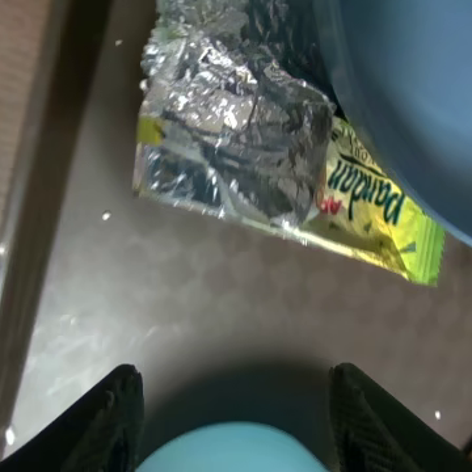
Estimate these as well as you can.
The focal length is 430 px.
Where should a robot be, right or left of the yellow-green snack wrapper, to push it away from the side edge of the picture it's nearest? Right
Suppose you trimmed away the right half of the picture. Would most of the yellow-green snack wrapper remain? No
